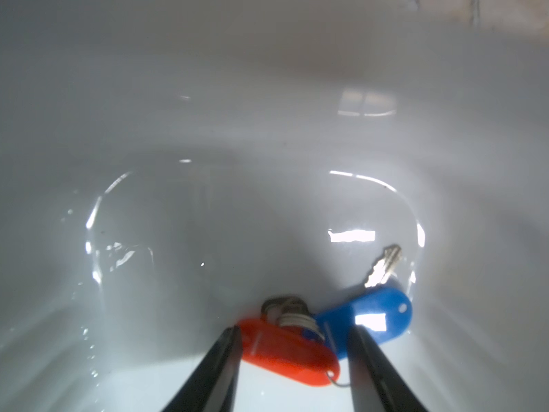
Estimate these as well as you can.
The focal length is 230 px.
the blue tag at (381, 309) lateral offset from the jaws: right 3 cm
